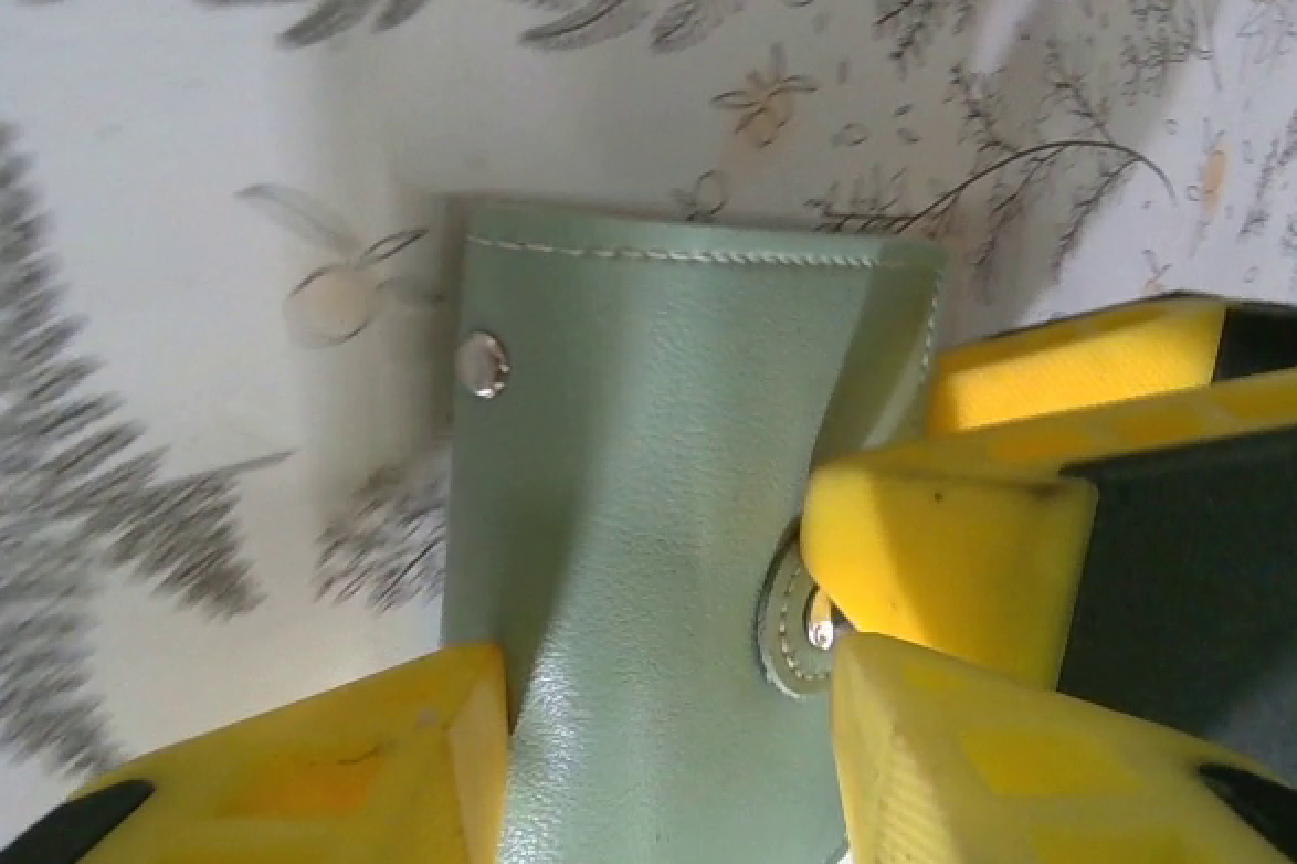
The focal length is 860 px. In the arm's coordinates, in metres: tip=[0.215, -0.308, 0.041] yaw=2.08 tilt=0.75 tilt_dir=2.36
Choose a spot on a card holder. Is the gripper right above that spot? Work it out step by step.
Card holder: pixel (672, 409)
Spot straight below the gripper: (630, 652)
Error right in the image ≈ 0.006 m
Error up in the image ≈ 0.027 m
Image right, in the arm's axes = (cos(yaw), sin(yaw)) = (cos(2.08), sin(2.08)) = (-0.487, 0.873)
Image up, in the arm's axes = (-sin(yaw), cos(yaw)) = (-0.873, -0.487)
Move = error right × image right + error up × image up = 0.006 × (-0.487, 0.873) + 0.027 × (-0.873, -0.487) = (-0.026, -0.008) m
Target = tip + move = (0.215, -0.308) + (-0.026, -0.008) = (0.189, -0.316) m
Length of the move = √((-0.026)² + (-0.008)²) = 0.027 m
Lined up (within 0.02 m)? 0.027 ≥ 0.02, so no
